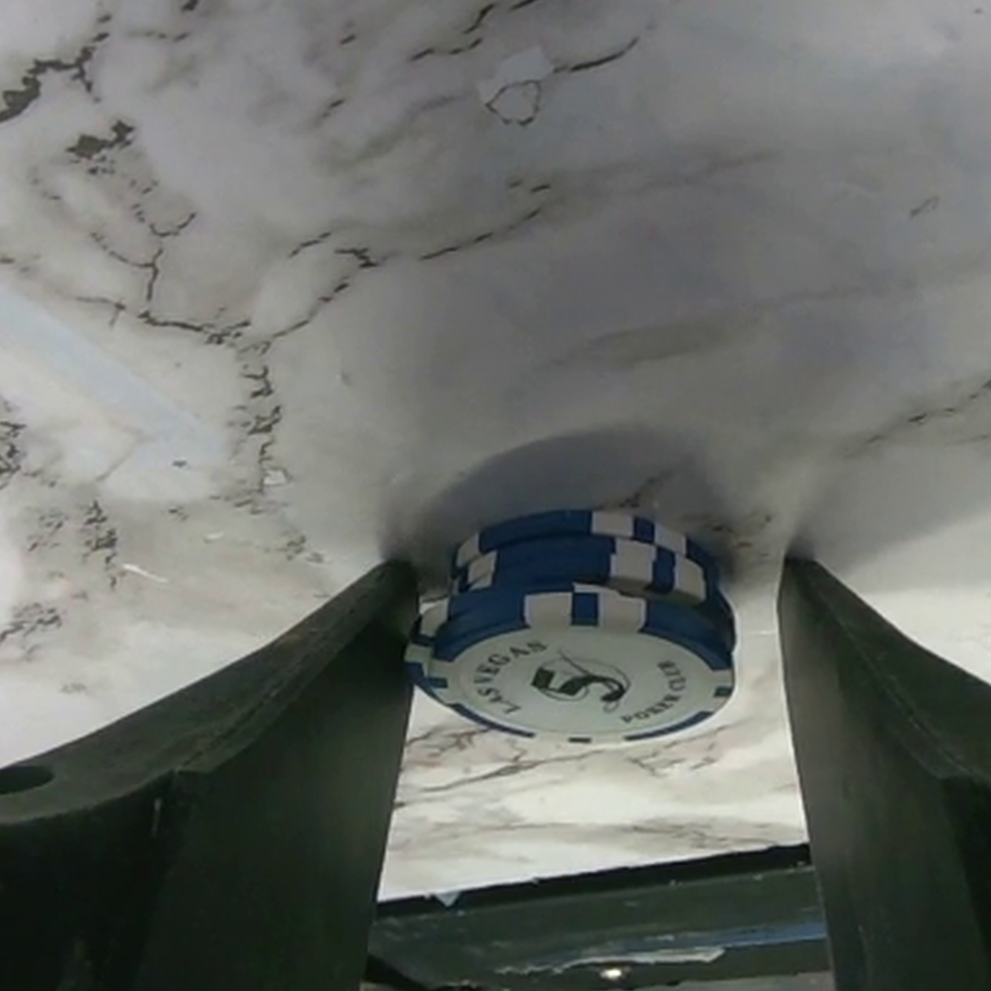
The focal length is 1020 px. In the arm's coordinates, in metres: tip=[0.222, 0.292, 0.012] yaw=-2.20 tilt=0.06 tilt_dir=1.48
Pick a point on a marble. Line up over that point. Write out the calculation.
Marble: at (948, 213)
Spot straight below the gripper: (599, 587)
Error right in the image ~ 0.036 m
Error up in the image ~ 0.068 m
Image right, in the arm's axes = (cos(yaw), sin(yaw)) = (cos(-2.20), sin(-2.20)) = (-0.589, -0.808)
Image up, in the arm's axes = (-sin(yaw), cos(yaw)) = (0.808, -0.589)
Move = error right * image right + error up * image up = 0.036 * (-0.589, -0.808) + 0.068 * (0.808, -0.589) = (0.034, -0.069) m
Target = tip + move = (0.222, 0.292) + (0.034, -0.069) = (0.256, 0.223) m
Distance to move = sqrt(0.034**2 + (-0.069)**2) = 0.077 m
Lined up already (within 0.02 m)? 0.077 >= 0.02, so no
